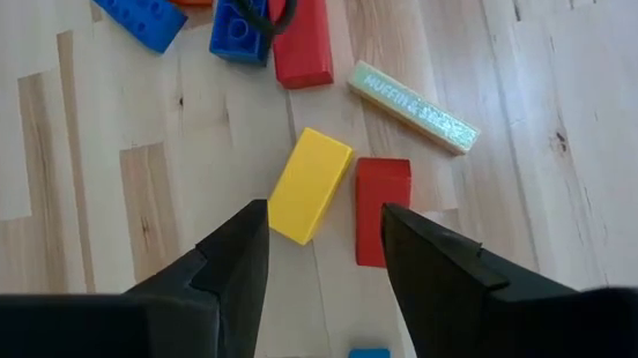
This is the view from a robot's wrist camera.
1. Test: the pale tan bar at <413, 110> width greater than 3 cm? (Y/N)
N.
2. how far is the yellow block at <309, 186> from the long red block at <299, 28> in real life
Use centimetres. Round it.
Approx. 9 cm.
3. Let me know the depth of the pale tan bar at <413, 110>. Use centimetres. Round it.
Approx. 20 cm.
